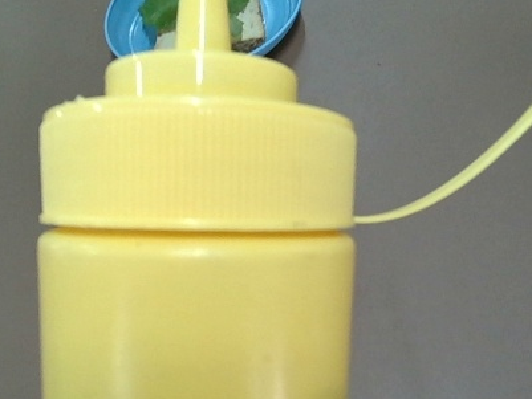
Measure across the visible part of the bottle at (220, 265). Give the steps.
Real size ~ 5.5 cm
Opposite edges: (40, 263), (351, 267)
Apparent size = sqrt((351 - 40)**2 + (267 - 263)**2) = 311 px
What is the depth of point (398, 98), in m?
0.430
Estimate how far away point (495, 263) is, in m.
0.350
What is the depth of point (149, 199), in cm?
7.7
